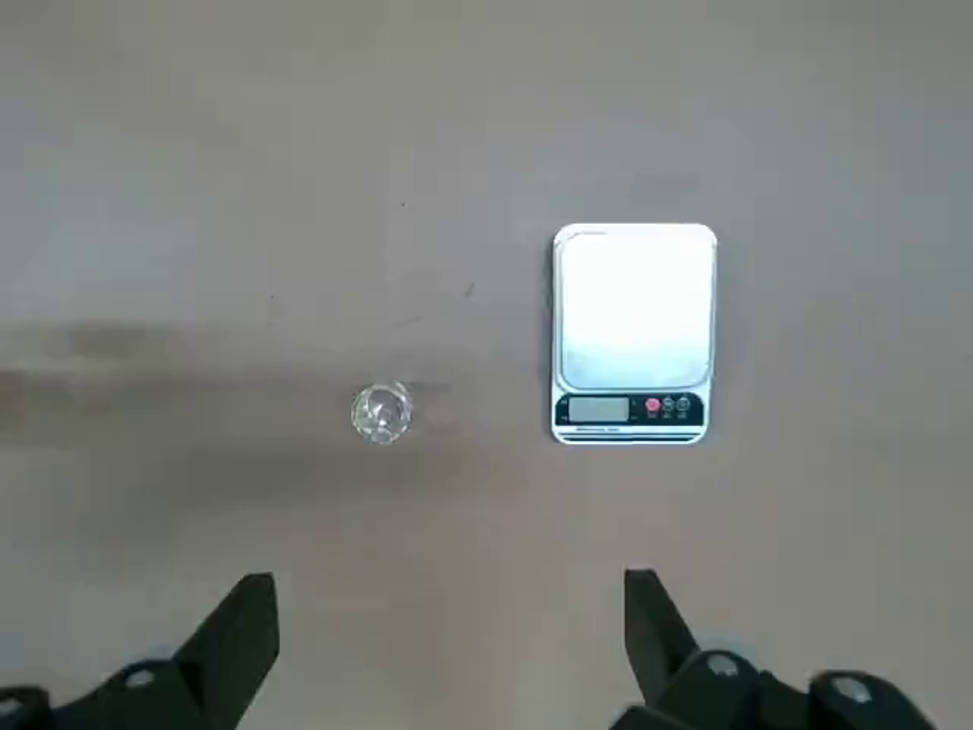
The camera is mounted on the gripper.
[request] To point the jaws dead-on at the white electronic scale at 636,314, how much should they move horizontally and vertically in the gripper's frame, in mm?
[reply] Right by 139 mm; up by 59 mm.
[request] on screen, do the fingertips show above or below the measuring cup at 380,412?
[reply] Below.
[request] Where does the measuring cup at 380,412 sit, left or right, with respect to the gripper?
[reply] Left.
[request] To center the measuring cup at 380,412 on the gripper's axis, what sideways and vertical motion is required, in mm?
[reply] Left by 97 mm; down by 37 mm.
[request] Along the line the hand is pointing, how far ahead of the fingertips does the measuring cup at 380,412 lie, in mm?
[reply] About 412 mm.
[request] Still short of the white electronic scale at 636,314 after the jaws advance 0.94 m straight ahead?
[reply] No.
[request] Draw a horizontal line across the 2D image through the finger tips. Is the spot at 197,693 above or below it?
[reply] Below.
